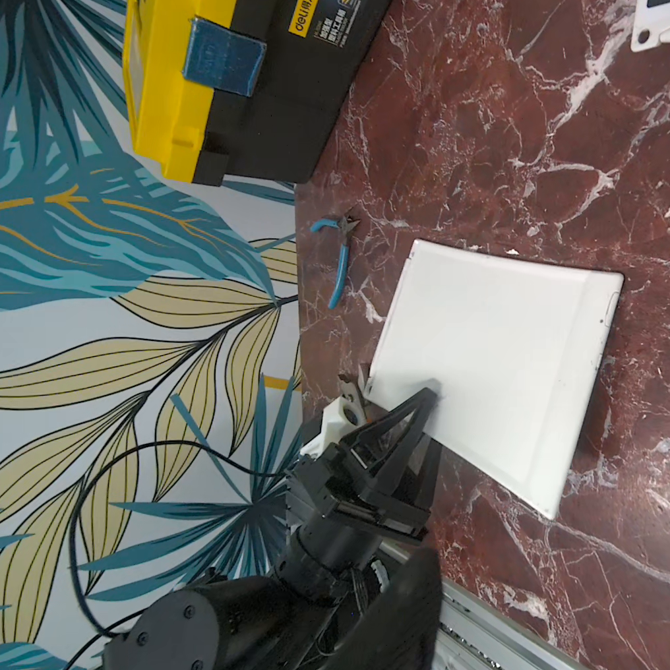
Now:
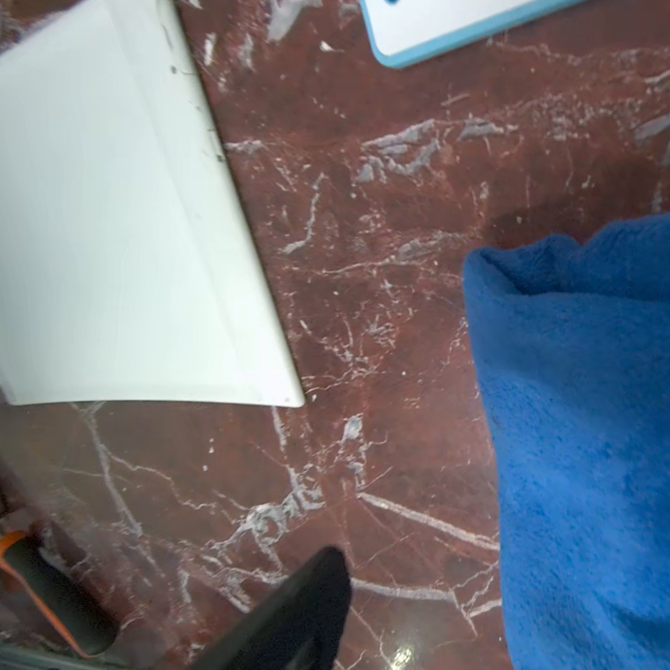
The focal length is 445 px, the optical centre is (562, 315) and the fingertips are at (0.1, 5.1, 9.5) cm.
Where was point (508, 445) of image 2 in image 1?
out of view
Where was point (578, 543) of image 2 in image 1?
out of view
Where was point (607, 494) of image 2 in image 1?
out of view
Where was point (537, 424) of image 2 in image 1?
out of view
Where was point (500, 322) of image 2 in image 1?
out of view
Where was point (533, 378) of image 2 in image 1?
out of view
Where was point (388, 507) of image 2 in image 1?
[667, 506]
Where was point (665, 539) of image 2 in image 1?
out of view
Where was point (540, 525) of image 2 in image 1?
out of view
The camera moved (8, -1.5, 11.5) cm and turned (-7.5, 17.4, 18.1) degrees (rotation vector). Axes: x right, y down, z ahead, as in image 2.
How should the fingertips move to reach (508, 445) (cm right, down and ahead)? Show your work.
Match in image 1: out of view, so can't triangulate
Depth by eye ≈ 13.2 cm
Right of the camera ≈ -1.6 cm
Down from the camera ≈ 3.6 cm
From the fingertips = (right, down, depth) − fingertips = (-1.6, 3.6, 13.2) − (0.1, 5.1, 9.5) = (-1.7, -1.5, 3.7) cm
Would closing now pinch that exact spot? no
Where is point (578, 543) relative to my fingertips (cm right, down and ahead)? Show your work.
Match in image 1: out of view, so can't triangulate
Depth by eye ≈ 12.6 cm
Right of the camera ≈ 0.5 cm
Down from the camera ≈ 6.0 cm
From the fingertips = (right, down, depth) − fingertips = (0.5, 6.0, 12.6) − (0.1, 5.1, 9.5) = (0.4, 0.9, 3.1) cm
Would closing now pinch that exact spot? no
